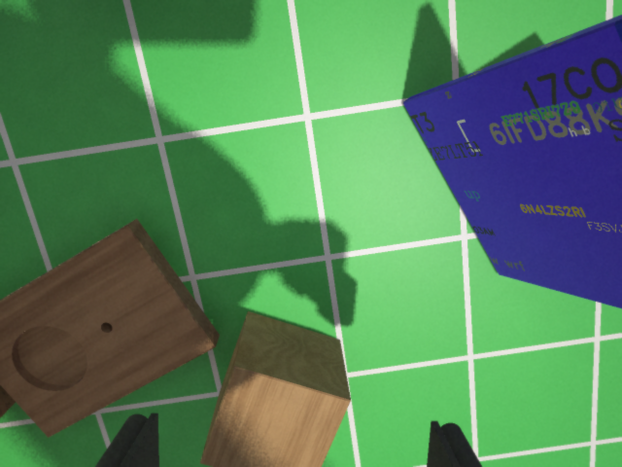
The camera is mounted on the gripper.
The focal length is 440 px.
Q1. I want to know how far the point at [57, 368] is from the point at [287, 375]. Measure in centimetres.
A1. 9.5 cm

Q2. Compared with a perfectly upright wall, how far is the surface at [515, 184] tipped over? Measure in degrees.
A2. 18°

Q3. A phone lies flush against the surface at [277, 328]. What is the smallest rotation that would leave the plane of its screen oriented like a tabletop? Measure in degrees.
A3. 90°

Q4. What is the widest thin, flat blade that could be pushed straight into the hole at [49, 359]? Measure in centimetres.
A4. 2.8 cm

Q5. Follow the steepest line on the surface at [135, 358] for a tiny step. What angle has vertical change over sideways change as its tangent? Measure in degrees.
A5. 0°

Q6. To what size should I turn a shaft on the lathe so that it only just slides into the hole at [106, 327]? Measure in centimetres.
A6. 0.4 cm

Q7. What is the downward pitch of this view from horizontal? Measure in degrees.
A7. 74°

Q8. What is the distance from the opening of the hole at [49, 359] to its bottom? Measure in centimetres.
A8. 0.4 cm

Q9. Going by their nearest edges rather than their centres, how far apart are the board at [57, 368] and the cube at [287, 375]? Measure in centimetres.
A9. 0.7 cm

